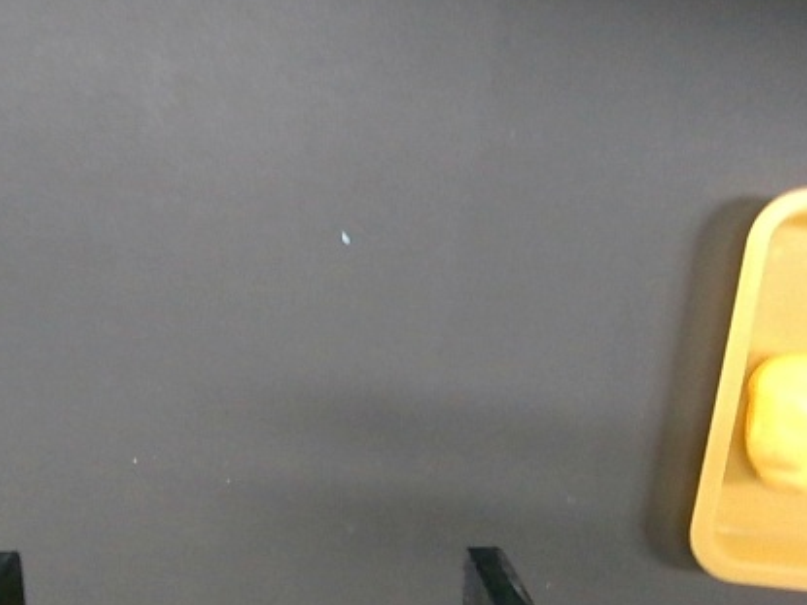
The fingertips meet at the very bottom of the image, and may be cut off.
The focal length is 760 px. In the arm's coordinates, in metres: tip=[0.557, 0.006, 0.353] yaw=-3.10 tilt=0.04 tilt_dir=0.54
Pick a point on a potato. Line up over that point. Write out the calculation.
Potato: at (804, 417)
Going straight down, the gripper lands at: (297, 349)
Gap right in the image ~ 0.317 m
Gap up in the image ~ -0.042 m
Image right, in the arm's axes = (cos(yaw), sin(yaw)) = (cos(-3.10), sin(-3.10)) = (-0.999, -0.042)
Image up, in the arm's axes = (-sin(yaw), cos(yaw)) = (0.042, -0.999)
Move = gap right * image right + gap up * image up = 0.317 * (-0.999, -0.042) + (-0.042) * (0.042, -0.999) = (-0.318, 0.029) m
New position = tip + move = (0.557, 0.006) + (-0.318, 0.029) = (0.239, 0.035) m
Length of the move = sqrt((-0.318)**2 + 0.029**2) = 0.319 m
Lined up before the move (within 0.02 m)? 0.319 >= 0.02, so no
